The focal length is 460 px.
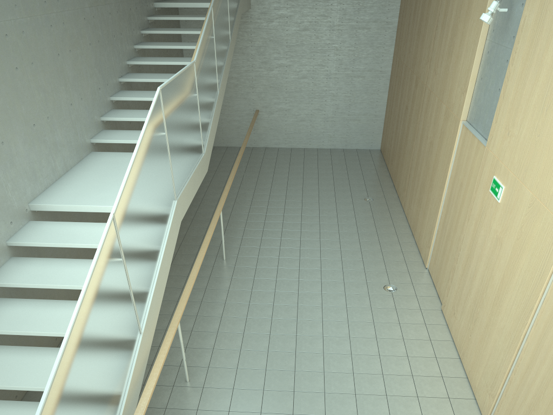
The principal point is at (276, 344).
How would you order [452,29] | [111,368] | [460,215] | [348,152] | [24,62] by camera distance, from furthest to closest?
[348,152], [452,29], [460,215], [24,62], [111,368]

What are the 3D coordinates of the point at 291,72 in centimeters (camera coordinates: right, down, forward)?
(35, -621, 1047)

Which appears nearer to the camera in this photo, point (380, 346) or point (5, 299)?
point (5, 299)

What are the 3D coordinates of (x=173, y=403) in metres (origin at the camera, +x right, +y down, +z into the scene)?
(-1.06, 0.61, 4.71)

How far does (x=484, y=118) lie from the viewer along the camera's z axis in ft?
16.4

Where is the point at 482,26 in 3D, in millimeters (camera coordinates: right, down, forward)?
(2232, -3444, 4969)

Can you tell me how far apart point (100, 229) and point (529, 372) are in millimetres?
4159

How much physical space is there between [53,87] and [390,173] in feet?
22.9

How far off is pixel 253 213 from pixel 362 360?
4.30m

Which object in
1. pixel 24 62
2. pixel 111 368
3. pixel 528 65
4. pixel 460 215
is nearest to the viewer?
pixel 111 368

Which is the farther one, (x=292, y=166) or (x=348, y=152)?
(x=348, y=152)

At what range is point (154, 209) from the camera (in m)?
3.99

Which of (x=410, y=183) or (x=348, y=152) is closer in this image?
(x=410, y=183)

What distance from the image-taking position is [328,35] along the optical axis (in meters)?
9.98

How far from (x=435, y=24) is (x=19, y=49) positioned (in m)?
5.73

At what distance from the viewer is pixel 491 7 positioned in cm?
438

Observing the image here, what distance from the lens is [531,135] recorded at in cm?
379

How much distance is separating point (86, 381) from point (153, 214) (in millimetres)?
1780

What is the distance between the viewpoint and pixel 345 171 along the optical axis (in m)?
10.2

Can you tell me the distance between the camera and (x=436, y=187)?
6473mm

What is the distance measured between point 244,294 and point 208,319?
722 mm

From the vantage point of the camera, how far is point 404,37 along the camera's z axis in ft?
29.7

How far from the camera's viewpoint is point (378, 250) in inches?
287
